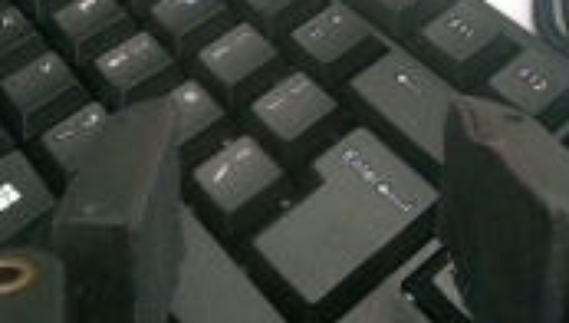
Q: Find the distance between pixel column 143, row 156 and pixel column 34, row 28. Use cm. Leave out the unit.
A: 10.2
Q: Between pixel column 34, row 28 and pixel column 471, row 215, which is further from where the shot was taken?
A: pixel column 34, row 28
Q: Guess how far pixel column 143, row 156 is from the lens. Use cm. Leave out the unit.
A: 8.5
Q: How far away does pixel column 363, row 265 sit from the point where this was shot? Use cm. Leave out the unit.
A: 13.2
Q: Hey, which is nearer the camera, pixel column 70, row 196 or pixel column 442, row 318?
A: pixel column 70, row 196
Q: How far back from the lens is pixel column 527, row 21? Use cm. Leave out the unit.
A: 19.2
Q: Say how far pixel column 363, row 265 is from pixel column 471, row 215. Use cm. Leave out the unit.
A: 4.4
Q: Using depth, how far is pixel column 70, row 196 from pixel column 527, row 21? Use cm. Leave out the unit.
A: 15.1
